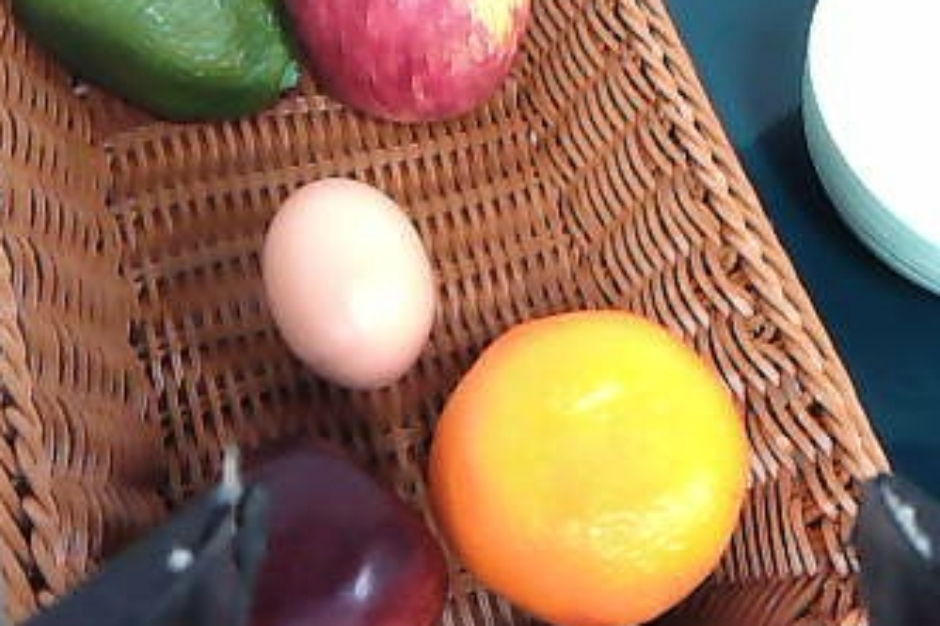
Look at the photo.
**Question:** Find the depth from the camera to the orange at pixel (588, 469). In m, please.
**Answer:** Roughly 0.292m.

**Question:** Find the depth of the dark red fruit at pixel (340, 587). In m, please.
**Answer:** Roughly 0.271m.

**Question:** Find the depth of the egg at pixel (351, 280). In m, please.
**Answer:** Roughly 0.328m.

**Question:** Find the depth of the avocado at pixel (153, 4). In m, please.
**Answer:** Roughly 0.349m.

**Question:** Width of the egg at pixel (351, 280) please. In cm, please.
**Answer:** Around 4.2cm, I'd say.

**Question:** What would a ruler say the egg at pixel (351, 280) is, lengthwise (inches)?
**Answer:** 2.4in or so.

